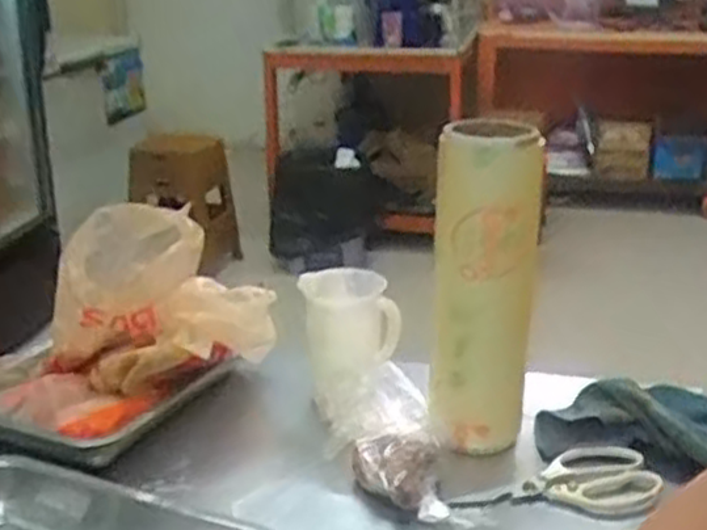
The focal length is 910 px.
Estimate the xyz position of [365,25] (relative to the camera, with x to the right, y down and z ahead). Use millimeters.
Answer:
(37, -749, 2850)

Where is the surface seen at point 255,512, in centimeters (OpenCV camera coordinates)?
(-8.8, 22.1, 81.9)

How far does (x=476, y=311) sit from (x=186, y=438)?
31.1 cm

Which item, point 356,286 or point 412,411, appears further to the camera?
point 356,286

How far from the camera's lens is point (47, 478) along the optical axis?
0.81m

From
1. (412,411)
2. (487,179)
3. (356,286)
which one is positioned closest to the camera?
(487,179)

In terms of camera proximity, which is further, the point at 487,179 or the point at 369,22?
the point at 369,22

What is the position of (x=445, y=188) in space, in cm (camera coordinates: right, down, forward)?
(8.0, -6.7, 79.2)

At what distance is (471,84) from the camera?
9.541 feet

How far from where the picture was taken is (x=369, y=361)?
3.108 ft

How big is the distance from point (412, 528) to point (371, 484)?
0.06 meters

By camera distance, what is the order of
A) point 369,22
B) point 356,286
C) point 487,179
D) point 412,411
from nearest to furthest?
point 487,179 → point 412,411 → point 356,286 → point 369,22

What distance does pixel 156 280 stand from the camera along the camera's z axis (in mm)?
936

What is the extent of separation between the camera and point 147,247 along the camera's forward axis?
97.4 centimetres

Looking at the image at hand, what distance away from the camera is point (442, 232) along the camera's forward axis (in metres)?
0.80

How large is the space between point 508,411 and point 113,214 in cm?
43.4

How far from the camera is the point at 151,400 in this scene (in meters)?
0.90

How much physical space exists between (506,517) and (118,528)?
0.33 m

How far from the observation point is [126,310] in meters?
0.94

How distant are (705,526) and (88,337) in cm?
69.7

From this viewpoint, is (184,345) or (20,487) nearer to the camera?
(20,487)

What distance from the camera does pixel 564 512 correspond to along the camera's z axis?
2.630 ft

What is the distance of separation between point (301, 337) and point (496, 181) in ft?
0.92
